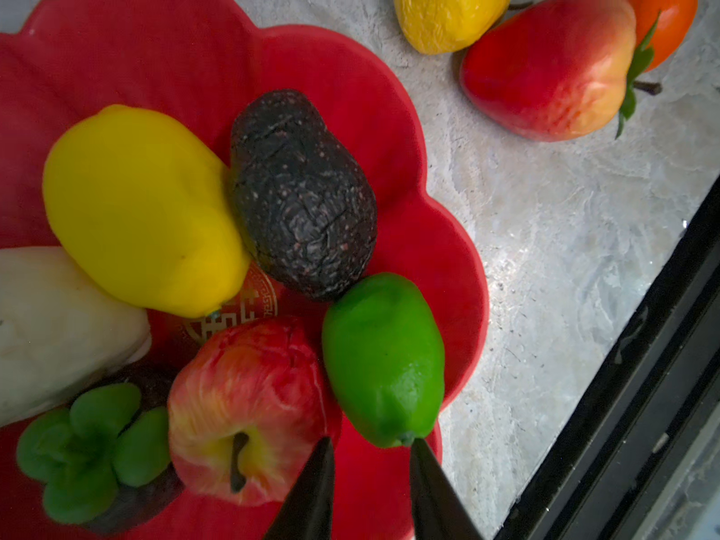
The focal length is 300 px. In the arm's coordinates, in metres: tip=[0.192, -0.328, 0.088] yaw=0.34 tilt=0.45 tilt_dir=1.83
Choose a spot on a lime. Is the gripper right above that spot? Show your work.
Lime: pixel (382, 361)
Spot straight below the gripper: (366, 431)
Offset right in the picture ≈ 0.006 m
Offset up in the picture ≈ 0.023 m
Picture right, in the arm's axes = (cos(yaw), sin(yaw)) = (cos(0.34), sin(0.34)) = (0.943, 0.333)
Picture up, in the arm's axes = (-sin(yaw), cos(yaw)) = (-0.333, 0.943)
Move = offset right * picture right + offset up * picture up = 0.006 * (0.943, 0.333) + 0.023 * (-0.333, 0.943) = (-0.002, 0.024) m
New position = tip + move = (0.192, -0.328) + (-0.002, 0.024) = (0.190, -0.304) m
Distance to move = sqrt((-0.002)^2 + 0.024^2) = 0.024 m
Lined up (within 0.02 m)? 0.024 >= 0.02, so no
